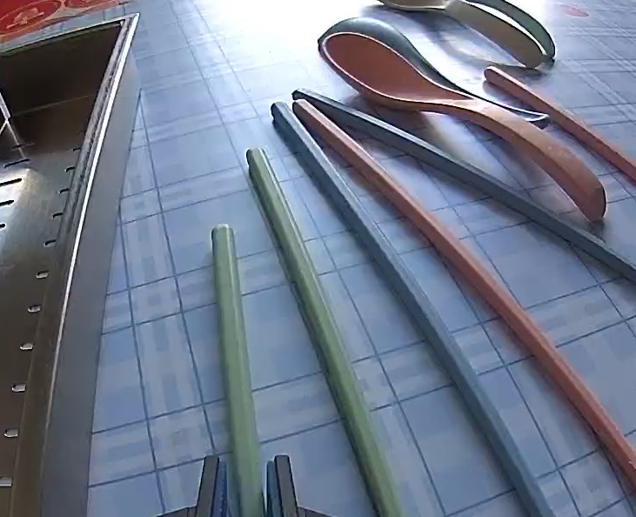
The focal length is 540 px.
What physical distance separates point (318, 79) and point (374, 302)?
0.475ft

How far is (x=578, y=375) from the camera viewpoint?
0.477 ft

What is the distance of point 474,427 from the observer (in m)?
0.135

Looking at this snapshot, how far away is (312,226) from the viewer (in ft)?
0.619

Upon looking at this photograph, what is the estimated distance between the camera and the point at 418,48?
0.958ft

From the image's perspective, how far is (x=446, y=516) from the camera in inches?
4.68

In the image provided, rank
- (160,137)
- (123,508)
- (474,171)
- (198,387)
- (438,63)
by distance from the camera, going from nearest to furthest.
1. (123,508)
2. (198,387)
3. (474,171)
4. (160,137)
5. (438,63)

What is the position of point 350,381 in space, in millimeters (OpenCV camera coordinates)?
(9, 33, 143)

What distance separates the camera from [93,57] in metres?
0.252

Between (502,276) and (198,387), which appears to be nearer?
(198,387)

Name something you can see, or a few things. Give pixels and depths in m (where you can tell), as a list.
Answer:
- green chopstick [235,347]: 0.151 m
- steel slotted tray [96,276]
- pink spoon [421,81]: 0.240 m

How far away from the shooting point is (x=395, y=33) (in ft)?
0.871

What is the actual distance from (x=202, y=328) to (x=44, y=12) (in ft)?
1.327

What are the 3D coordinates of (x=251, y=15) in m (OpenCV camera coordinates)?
(-0.039, -0.166, 0.335)

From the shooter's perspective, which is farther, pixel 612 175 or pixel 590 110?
pixel 590 110

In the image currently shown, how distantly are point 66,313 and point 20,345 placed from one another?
5.7cm

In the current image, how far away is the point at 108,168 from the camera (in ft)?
0.587

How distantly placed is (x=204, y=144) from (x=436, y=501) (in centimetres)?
17.1
